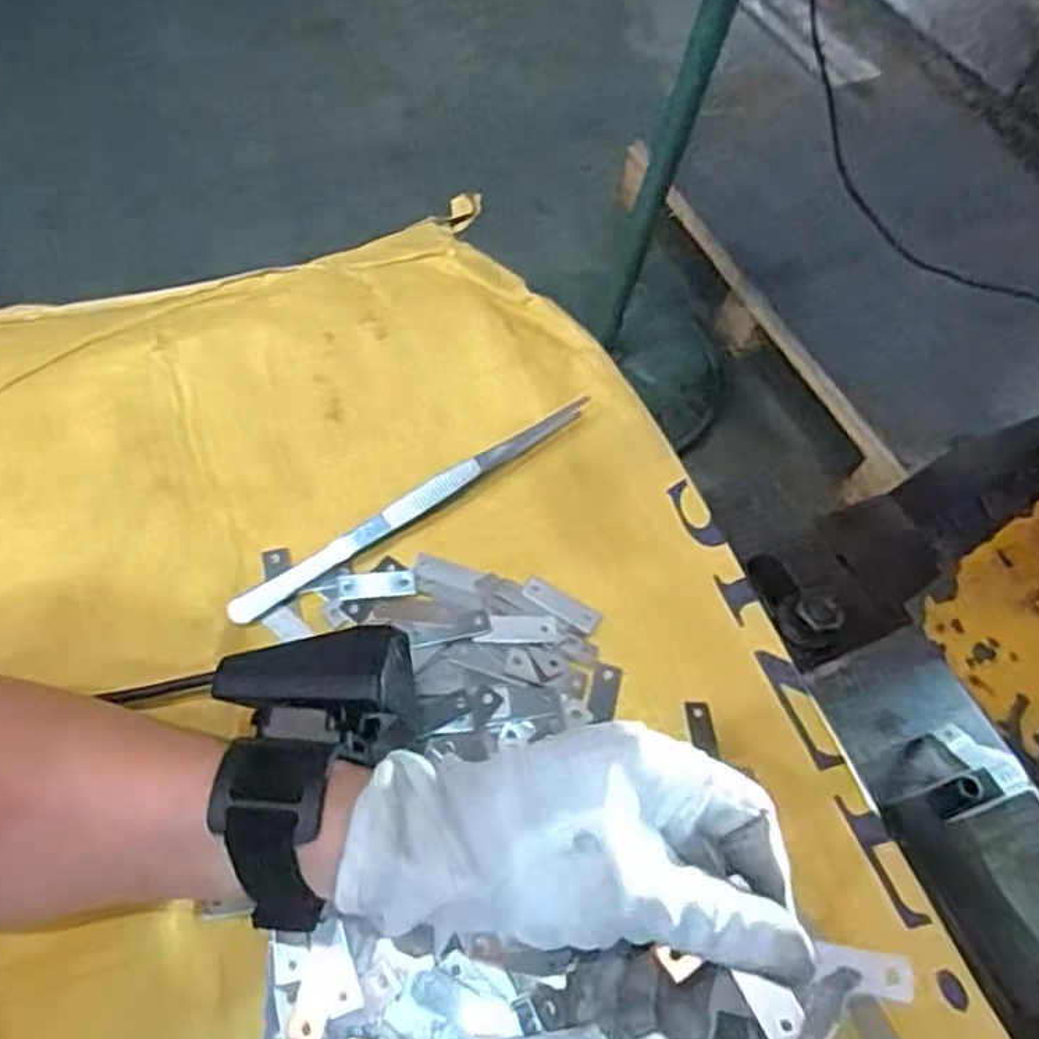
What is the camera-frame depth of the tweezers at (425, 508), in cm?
38.3
